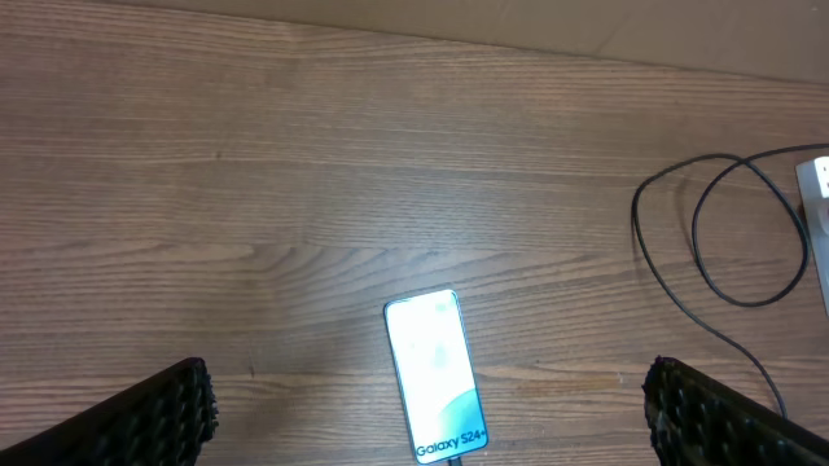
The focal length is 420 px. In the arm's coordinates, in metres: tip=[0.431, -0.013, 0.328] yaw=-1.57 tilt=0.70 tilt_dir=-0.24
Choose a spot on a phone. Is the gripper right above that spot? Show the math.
Phone: at (424, 321)
Going straight down, the gripper lands at: (345, 338)
Gap right in the picture ≈ 0.076 m
Gap up in the picture ≈ 0.017 m
Picture right, in the arm's axes = (cos(yaw), sin(yaw)) = (cos(-1.57), sin(-1.57)) = (0.001, -1.000)
Picture up, in the arm's axes = (-sin(yaw), cos(yaw)) = (1.000, 0.001)
Move = gap right · picture right + gap up · picture up = 0.076 · (0.001, -1.000) + 0.017 · (1.000, 0.001) = (0.017, -0.076) m
New position = tip + move = (0.431, -0.013) + (0.017, -0.076) = (0.448, -0.089) m
Length of the move = √(0.017² + (-0.076)²) = 0.078 m
Lined up (within 0.02 m)? 0.078 ≥ 0.02, so no
